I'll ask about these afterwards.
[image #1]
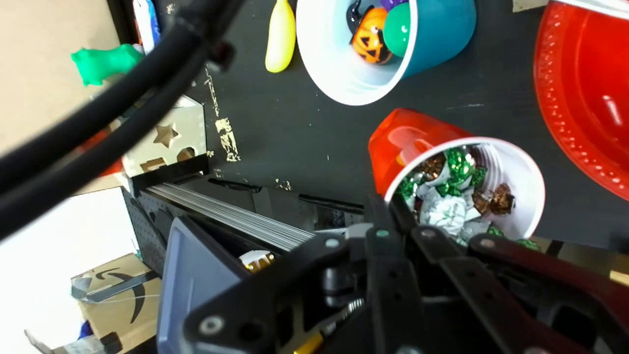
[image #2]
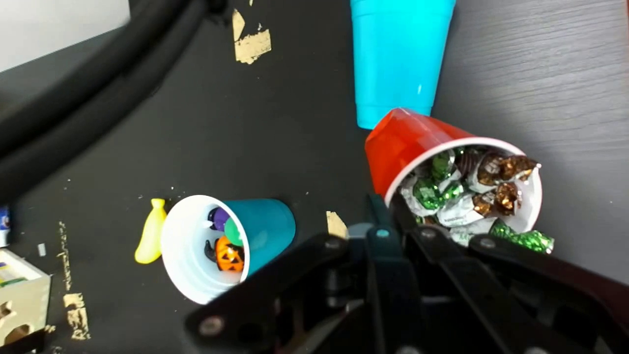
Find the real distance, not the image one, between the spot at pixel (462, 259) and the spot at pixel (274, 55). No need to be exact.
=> Looks like 35cm.
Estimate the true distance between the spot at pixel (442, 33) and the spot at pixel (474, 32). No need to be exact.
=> Roughly 4cm.
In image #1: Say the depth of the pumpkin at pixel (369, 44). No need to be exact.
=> Close to 26cm.
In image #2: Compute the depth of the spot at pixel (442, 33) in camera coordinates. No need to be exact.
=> About 30cm.
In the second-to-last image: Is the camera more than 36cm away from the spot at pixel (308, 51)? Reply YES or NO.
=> NO
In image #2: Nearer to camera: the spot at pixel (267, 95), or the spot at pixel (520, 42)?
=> It looks like the spot at pixel (520, 42) is nearer.
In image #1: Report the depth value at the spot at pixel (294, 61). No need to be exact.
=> About 45cm.
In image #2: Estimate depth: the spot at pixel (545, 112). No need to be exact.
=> I'd say 30cm.
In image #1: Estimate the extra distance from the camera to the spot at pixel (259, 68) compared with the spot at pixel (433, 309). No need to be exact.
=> 42cm.
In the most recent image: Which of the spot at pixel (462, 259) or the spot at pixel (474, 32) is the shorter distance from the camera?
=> Closer: the spot at pixel (462, 259)
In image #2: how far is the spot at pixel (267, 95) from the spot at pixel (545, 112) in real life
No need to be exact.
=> 28cm
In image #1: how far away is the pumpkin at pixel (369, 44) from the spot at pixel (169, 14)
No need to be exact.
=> 53cm
